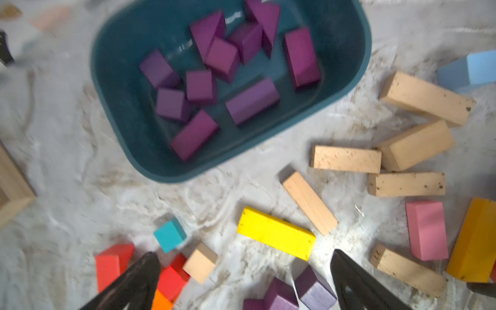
Prompt: fingertips to the plain wooden blocks at <346, 159> under 400 mm? (yes/no)
Response: Yes

Prompt: To get my fingers lined up with the oblong plastic storage bin at <349, 40>, which way and how far do I move sideways in millimeters?
Response: Right by 104 mm

Prompt: Work out how far the gripper fingertips are from the long wooden bar at <276, 233>. [millimeters]
Response: ~124 mm

Prompt: Find the gripper-frame vertical offset from the pointing axis to the small wooden purple bricks at <252, 101>. [millimeters]
Response: Up by 54 mm

Prompt: Robot self-check: advance 70 mm in gripper direction; still short of the oblong plastic storage bin at <349, 40>? (yes/no)
Response: Yes

